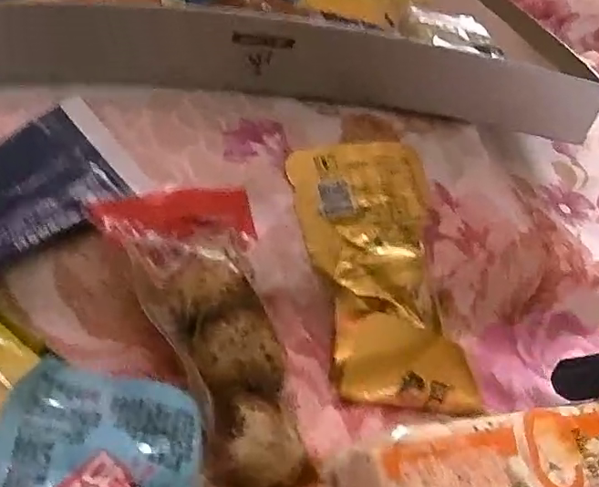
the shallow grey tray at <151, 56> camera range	9.3 inches
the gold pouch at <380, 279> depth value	9.5 inches
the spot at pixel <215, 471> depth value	6.9 inches
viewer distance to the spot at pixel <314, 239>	9.4 inches
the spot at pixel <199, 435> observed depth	6.8 inches
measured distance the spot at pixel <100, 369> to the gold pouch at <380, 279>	4.2 inches
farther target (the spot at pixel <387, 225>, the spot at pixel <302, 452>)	the spot at pixel <387, 225>
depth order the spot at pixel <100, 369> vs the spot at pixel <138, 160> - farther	the spot at pixel <138, 160>
